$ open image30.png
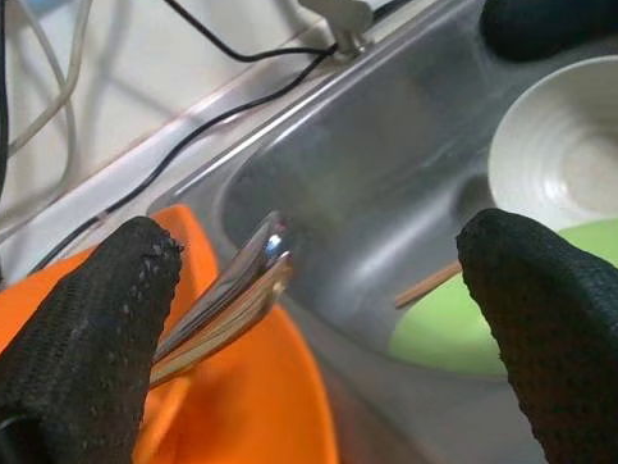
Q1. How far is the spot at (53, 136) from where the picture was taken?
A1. approx. 45.3 cm

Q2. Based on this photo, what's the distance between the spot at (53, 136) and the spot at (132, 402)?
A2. approx. 44.2 cm

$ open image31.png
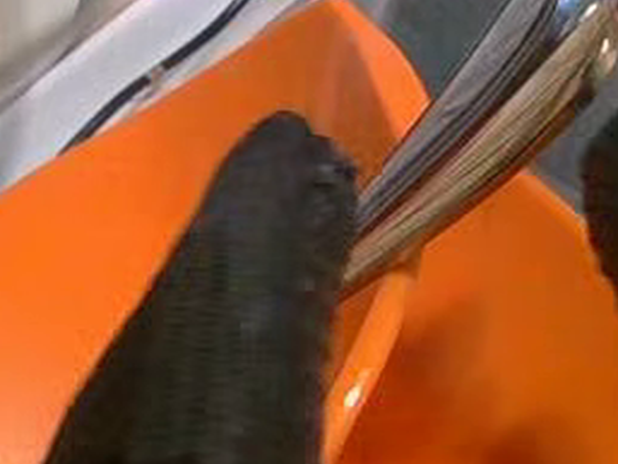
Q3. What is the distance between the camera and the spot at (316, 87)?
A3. approx. 20.8 cm

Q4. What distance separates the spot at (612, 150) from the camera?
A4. approx. 9.3 cm

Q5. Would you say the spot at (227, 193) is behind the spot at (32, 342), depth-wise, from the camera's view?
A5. no

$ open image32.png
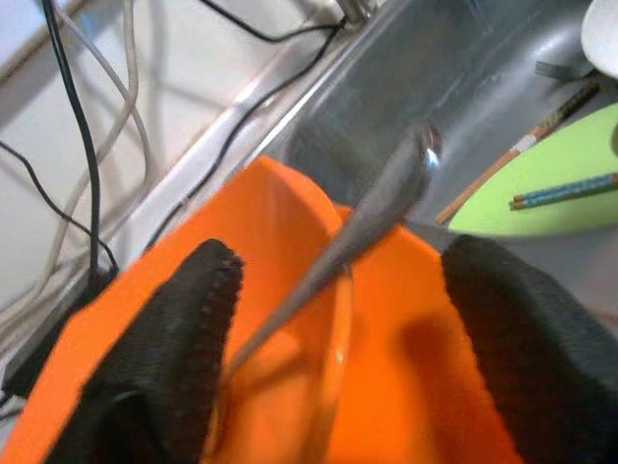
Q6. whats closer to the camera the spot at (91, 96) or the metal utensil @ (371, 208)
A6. the metal utensil @ (371, 208)

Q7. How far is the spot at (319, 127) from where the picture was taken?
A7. approx. 39.5 cm

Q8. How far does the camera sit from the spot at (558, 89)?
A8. approx. 43.0 cm

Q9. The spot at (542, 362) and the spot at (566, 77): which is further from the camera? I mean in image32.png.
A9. the spot at (566, 77)

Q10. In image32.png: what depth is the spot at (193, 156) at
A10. approx. 45.9 cm

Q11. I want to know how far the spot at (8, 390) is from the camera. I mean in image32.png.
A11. approx. 37.3 cm

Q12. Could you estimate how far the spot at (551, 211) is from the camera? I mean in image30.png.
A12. approx. 44.1 cm

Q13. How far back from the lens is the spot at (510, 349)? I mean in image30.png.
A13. approx. 8.8 cm

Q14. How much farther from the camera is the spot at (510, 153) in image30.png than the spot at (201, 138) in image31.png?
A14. 20.3 cm

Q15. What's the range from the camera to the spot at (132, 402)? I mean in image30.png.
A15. approx. 7.7 cm

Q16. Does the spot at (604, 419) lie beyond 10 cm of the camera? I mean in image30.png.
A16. no

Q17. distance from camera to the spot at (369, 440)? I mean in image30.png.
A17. approx. 16.7 cm

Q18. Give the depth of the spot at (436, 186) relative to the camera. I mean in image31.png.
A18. approx. 11.3 cm

